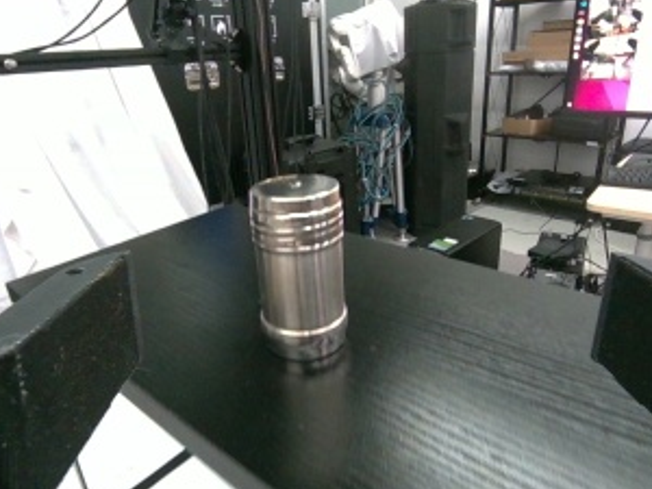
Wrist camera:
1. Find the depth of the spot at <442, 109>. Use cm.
229.6 centimeters
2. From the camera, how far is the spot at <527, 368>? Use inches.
8.2 inches
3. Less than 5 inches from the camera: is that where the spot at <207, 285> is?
Nope
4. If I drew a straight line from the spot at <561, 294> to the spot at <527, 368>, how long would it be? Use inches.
3.0 inches
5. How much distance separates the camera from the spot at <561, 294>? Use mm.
267 millimeters
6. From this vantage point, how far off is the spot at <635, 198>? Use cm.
113.8 centimeters
